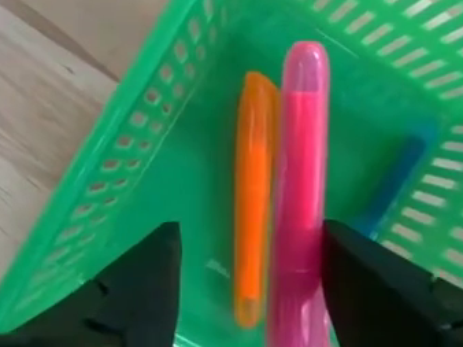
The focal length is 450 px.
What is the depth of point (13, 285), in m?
0.102
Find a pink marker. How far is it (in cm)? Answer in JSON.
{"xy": [297, 217], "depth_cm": 10.3}
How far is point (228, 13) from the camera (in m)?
0.149
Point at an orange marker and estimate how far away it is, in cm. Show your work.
Pixel: (254, 202)
Edges: (243, 326), (261, 73)
Size in pixels = sqrt((261 - 243)^2 + (326 - 73)^2) = 254 px
Actual size: about 8.9 cm
Distance from the camera = focal length * actual size / size in pixels = 450 * 8.9 / 254 = 15.8 cm
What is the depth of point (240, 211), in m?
0.152
